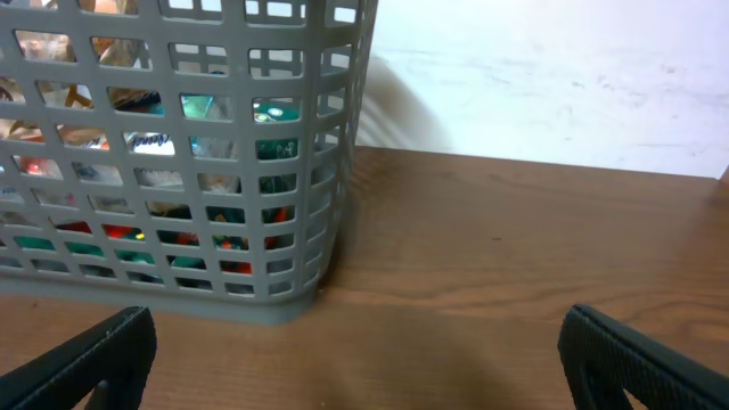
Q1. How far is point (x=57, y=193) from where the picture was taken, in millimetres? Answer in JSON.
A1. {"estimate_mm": 233}

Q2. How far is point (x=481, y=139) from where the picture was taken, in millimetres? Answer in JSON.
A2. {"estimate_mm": 595}

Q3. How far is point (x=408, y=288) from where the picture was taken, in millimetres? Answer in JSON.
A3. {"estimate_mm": 345}

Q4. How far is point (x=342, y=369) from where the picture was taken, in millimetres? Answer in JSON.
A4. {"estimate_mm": 269}

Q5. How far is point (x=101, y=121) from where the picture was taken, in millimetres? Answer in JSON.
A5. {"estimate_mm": 197}

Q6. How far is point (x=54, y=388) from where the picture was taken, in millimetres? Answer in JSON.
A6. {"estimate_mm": 63}

